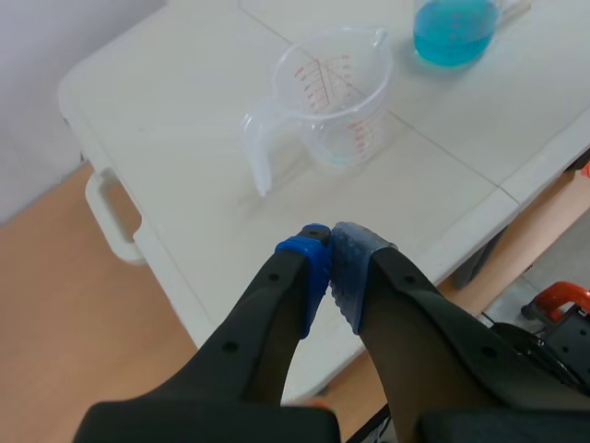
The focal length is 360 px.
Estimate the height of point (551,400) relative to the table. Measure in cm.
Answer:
It's 20.8 cm up.
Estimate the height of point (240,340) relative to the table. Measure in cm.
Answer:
Its height is 20.7 cm.
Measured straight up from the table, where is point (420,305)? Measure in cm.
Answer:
It's 19.4 cm up.
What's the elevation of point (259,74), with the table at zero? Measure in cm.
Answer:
It's 0.0 cm up.
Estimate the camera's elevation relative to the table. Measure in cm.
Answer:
It's 27.7 cm up.
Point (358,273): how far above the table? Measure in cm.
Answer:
It's 17.0 cm up.
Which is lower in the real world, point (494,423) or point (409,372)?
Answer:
It's point (409,372).
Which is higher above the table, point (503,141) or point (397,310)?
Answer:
It's point (397,310).
